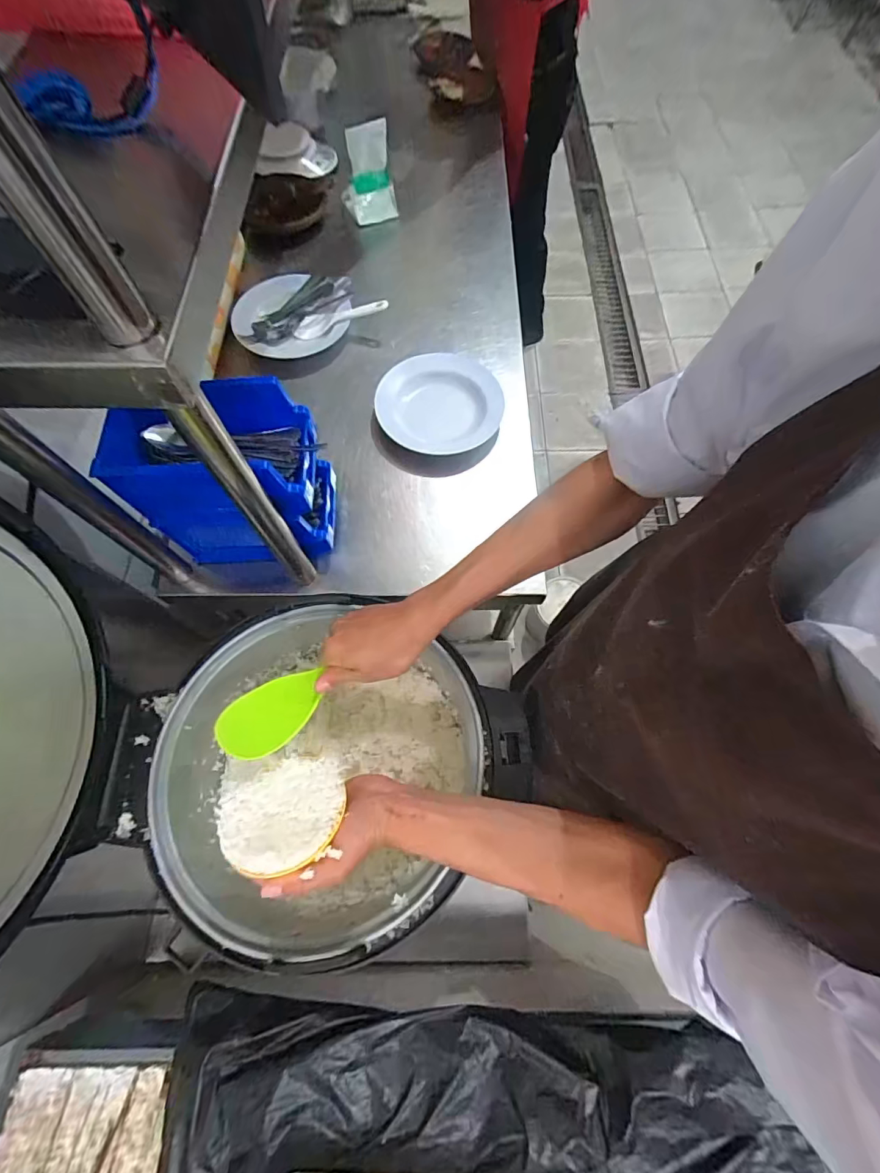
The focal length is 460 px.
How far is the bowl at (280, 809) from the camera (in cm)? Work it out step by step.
Edge pixels: (214, 813), (344, 813)
Physical span across the line of sight ≈ 11.4 cm
Apparent span = 344 − 214 = 130 px
Distance from the camera = focal length × physical span / apparent span = 460 × 11.4 / 130 = 40.3 cm
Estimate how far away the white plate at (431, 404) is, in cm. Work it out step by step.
Edge pixels: (373, 404), (504, 404)
Physical span across the line of sight ≈ 23.4 cm
Apparent span = 504 − 373 = 131 px
Distance from the camera = focal length × physical span / apparent span = 460 × 23.4 / 131 = 82.2 cm
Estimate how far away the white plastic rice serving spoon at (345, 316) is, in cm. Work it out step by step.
Edge pixels: (293, 334), (388, 302)
Physical span across the line of sight ≈ 19.5 cm
Apparent span = √((388 − 293)² + (334 − 302)²) = 100 px
Distance from the camera = focal length × physical span / apparent span = 460 × 19.5 / 100 = 89.7 cm
